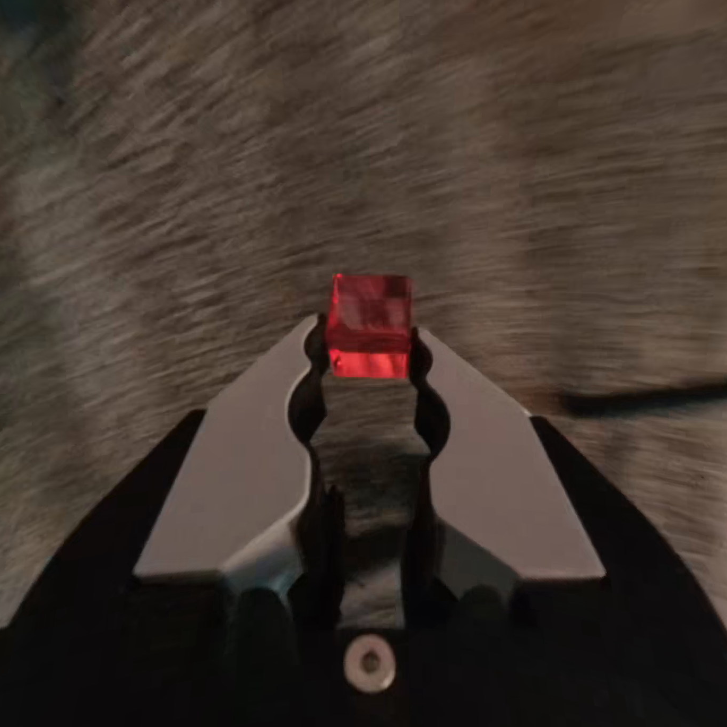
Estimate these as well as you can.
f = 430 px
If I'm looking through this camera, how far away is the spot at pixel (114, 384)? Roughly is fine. 29 cm
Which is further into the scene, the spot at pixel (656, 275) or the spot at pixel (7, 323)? the spot at pixel (656, 275)
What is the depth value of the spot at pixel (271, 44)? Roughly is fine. 25 cm
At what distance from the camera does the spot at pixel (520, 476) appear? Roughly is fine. 8 cm
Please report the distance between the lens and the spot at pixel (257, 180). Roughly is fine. 27 cm
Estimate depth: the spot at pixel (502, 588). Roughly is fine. 6 cm
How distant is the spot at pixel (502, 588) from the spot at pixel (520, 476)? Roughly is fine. 2 cm
